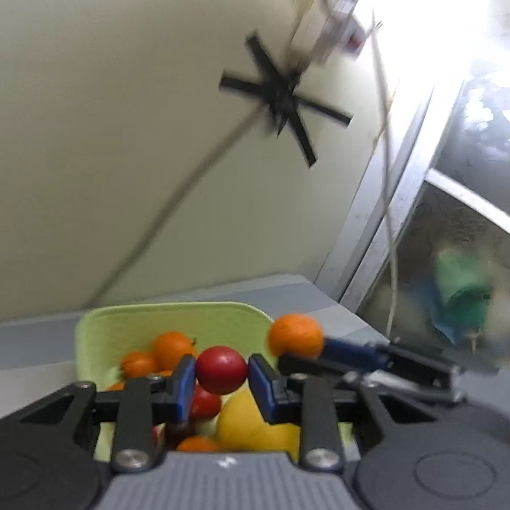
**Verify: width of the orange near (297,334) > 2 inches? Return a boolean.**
false

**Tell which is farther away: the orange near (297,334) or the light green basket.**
the light green basket

